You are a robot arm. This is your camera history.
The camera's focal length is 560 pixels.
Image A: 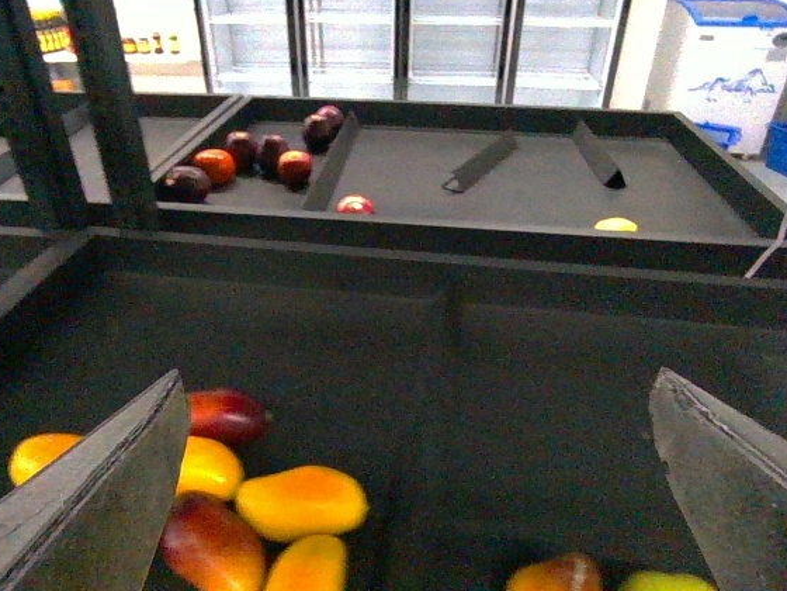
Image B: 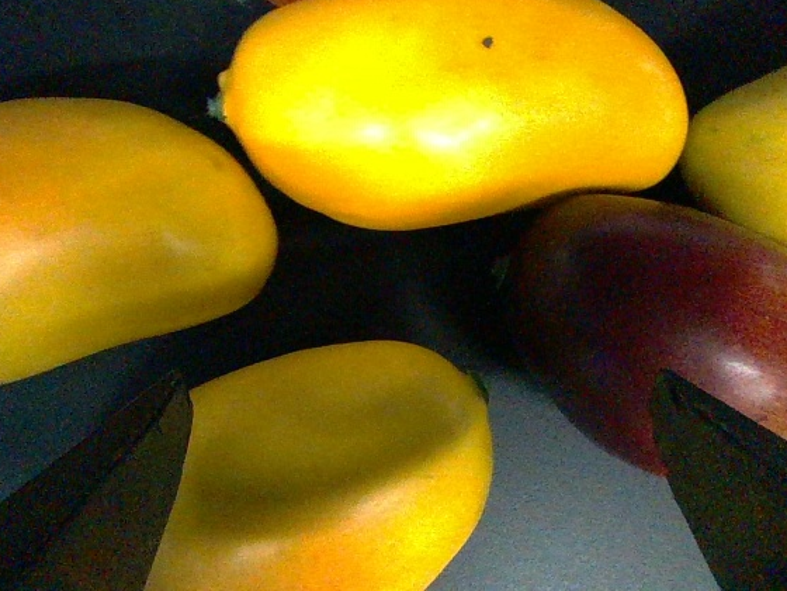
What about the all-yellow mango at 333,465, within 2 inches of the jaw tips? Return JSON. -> {"result": true}
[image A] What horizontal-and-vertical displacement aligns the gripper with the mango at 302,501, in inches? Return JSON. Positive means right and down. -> {"right_in": -2, "down_in": 14}
